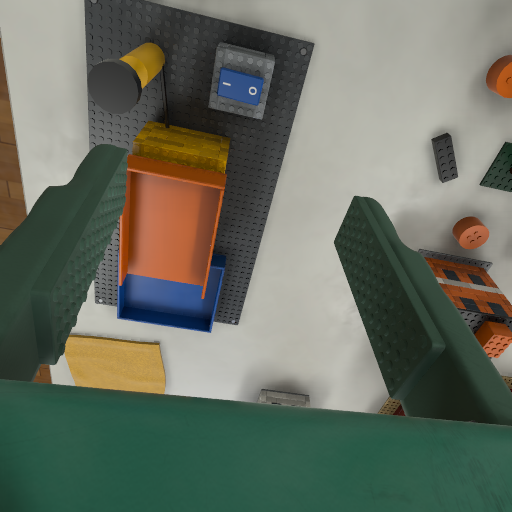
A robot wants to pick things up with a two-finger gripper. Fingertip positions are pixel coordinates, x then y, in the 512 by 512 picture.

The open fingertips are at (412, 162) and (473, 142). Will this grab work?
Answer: Yes

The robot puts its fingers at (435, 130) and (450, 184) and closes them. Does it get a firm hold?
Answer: Yes

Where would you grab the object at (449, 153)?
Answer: [[424, 165], [463, 150]]

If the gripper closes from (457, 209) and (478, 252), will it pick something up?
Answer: No

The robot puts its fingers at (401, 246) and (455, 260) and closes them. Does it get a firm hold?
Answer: No

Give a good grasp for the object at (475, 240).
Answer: [[442, 225], [495, 236]]

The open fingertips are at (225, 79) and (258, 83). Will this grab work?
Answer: No

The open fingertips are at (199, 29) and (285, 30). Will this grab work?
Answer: No

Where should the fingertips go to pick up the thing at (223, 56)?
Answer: [[201, 70], [280, 89]]

